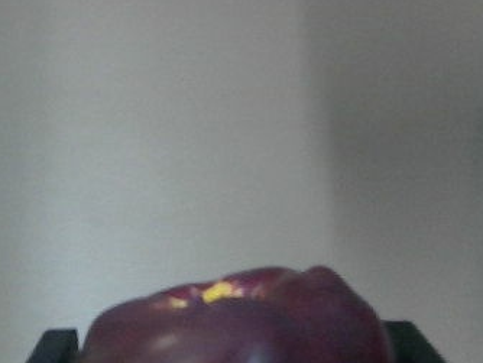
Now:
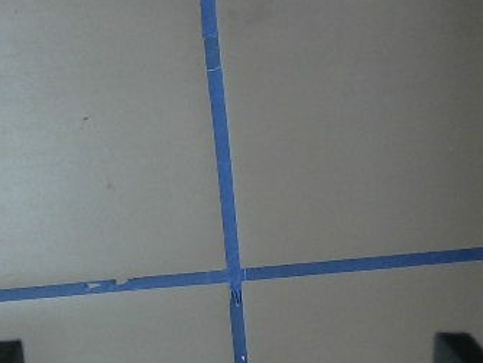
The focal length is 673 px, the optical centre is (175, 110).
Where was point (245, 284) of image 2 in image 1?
out of view
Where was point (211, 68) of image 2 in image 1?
out of view
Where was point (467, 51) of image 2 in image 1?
out of view
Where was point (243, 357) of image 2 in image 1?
out of view
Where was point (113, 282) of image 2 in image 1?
out of view
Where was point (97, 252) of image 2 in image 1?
out of view
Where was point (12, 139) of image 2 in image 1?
out of view
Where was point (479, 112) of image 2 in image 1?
out of view
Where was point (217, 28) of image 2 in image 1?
out of view
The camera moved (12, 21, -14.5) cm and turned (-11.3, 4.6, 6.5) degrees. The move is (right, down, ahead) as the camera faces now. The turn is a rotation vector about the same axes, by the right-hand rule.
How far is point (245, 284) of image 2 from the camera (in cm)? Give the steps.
Same point in image 1: out of view, so can't triangulate
Estimated depth: about 49.7 cm
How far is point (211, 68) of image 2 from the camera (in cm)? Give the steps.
Same point in image 1: out of view, so can't triangulate
Estimated depth: about 45.9 cm
